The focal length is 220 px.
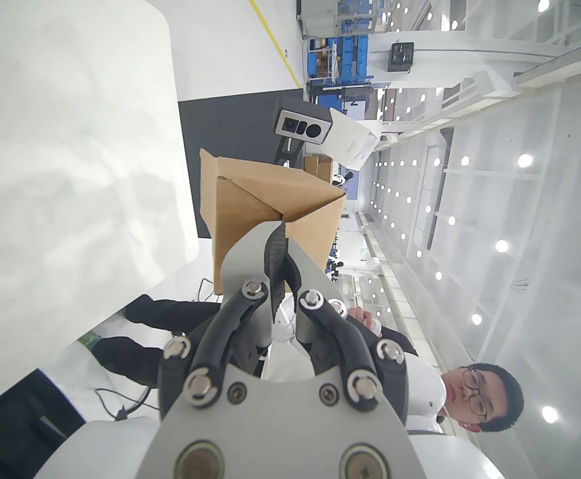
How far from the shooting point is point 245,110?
39.40 inches

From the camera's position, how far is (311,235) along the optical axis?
0.501 ft

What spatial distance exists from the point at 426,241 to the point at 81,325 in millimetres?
6926

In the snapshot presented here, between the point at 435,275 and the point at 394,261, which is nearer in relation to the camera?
the point at 435,275

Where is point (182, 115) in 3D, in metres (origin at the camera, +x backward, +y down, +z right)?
(-1.069, -0.643, -0.511)

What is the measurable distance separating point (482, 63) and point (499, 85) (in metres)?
0.834

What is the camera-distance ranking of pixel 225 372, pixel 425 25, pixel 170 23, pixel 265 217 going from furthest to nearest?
pixel 425 25, pixel 170 23, pixel 265 217, pixel 225 372

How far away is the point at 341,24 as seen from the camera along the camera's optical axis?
4.311 m

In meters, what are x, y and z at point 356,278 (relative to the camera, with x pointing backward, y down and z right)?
(-6.685, 1.122, 2.258)

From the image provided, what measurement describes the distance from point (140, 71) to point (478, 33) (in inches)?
250.84

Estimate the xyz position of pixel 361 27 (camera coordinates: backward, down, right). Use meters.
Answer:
(-4.389, -4.666, 1.702)

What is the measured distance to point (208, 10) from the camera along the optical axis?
1576mm

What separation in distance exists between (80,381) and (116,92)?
0.823m

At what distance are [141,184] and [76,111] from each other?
0.519 feet

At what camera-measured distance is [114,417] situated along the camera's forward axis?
72.3 centimetres

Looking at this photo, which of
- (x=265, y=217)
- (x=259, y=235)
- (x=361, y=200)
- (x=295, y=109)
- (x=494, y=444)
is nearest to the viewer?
(x=259, y=235)

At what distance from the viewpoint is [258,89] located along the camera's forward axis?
2.703 m

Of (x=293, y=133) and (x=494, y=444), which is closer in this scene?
(x=293, y=133)

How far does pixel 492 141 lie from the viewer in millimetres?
3938

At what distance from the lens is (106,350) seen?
2.943ft

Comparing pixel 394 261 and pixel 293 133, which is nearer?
pixel 293 133

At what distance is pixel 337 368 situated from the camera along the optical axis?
0.066m

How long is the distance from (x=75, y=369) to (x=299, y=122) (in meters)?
0.925
